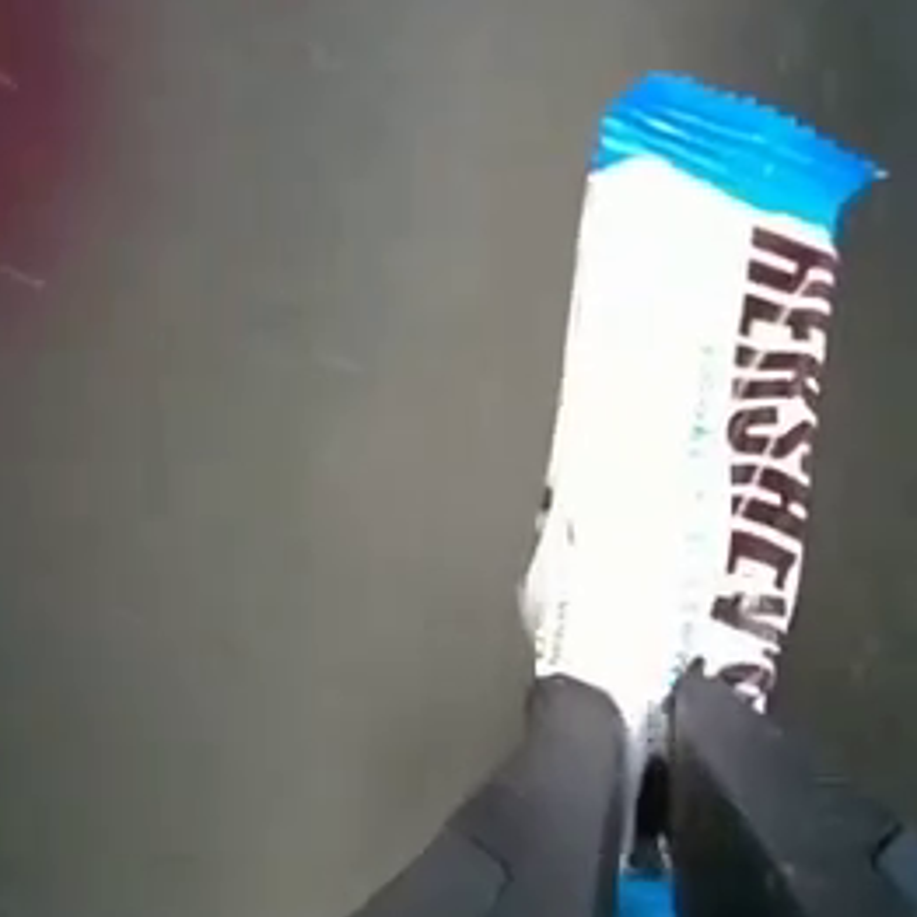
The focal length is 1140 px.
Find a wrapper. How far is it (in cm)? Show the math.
Position in the image: (670, 551)
Endpoints: (561, 401), (809, 447)
Size in pixels = √((809 - 561)² + (447 - 401)²) = 252 px
Actual size ≈ 2.6 cm
Distance from the camera = focal length · actual size / size in pixels = 1140 · 2.6 / 252 = 11.8 cm
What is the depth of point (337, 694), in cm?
20.4
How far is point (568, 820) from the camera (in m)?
0.075
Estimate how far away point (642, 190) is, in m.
0.112
